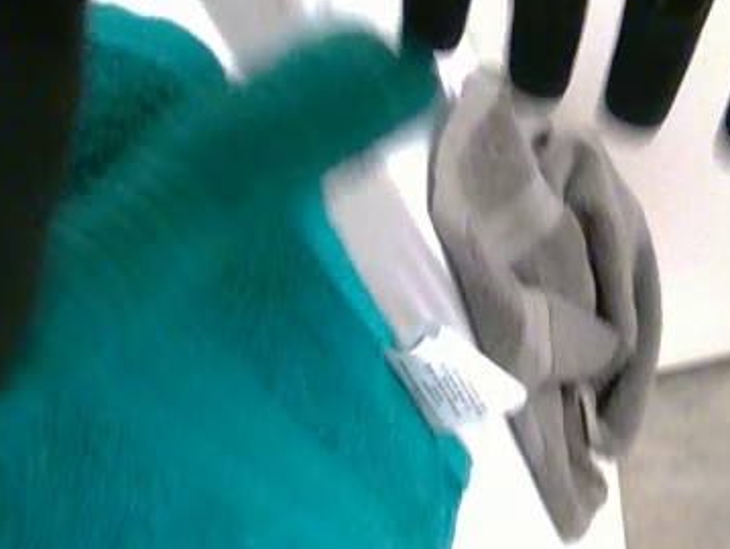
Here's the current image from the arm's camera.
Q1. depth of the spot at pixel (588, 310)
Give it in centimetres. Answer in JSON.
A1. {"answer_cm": 53.6}

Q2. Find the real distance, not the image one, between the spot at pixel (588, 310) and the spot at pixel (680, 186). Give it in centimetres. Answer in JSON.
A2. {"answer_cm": 23.7}

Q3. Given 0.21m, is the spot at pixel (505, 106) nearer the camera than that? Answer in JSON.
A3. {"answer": false}

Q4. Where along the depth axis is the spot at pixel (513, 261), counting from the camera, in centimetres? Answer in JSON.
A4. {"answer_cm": 50.2}

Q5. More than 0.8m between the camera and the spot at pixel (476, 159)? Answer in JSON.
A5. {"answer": false}

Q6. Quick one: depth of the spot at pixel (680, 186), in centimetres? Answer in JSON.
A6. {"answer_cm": 70.7}

